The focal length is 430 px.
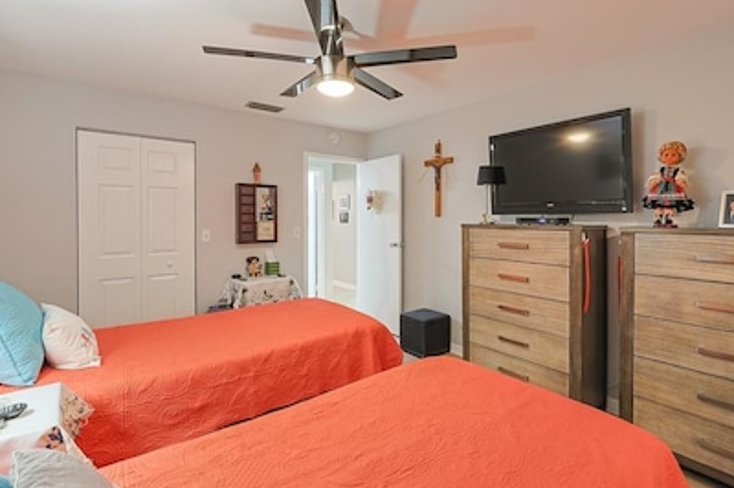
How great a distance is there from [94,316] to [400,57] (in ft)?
10.7

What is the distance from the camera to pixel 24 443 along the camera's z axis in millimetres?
1374

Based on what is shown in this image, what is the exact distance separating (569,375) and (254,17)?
2.87 meters

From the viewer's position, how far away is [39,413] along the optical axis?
5.02 ft

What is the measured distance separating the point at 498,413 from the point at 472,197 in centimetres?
268

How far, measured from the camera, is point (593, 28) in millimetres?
2326

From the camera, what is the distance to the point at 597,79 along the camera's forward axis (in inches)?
117

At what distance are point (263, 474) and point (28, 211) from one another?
315 centimetres

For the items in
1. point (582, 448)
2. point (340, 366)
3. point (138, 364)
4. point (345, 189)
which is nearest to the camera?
point (582, 448)

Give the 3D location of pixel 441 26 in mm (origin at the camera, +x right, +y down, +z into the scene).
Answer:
(421, -1232, 2264)

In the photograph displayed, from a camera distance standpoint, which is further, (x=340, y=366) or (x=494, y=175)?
(x=494, y=175)

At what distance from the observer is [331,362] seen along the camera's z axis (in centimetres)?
263

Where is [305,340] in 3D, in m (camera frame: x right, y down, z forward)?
(-0.35, 0.54, 2.57)

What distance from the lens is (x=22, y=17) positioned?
7.23 feet

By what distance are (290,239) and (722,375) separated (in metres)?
3.72

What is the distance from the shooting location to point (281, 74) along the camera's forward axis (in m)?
3.04

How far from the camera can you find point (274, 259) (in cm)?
455

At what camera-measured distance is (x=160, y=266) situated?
3.90 meters

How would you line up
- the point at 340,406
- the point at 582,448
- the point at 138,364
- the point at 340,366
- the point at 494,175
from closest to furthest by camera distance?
the point at 582,448 < the point at 340,406 < the point at 138,364 < the point at 340,366 < the point at 494,175

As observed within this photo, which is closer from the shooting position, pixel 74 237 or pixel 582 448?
pixel 582 448

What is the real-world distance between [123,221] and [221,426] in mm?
2283

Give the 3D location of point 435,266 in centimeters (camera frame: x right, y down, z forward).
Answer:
(72, 20, 450)

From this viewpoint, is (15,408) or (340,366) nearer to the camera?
(15,408)
